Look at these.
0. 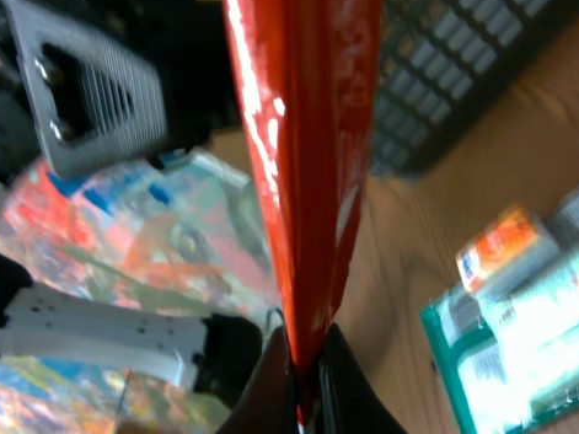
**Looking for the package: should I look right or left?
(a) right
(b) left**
a

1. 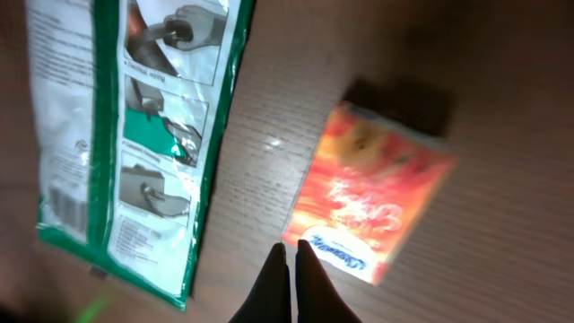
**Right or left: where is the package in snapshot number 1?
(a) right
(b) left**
a

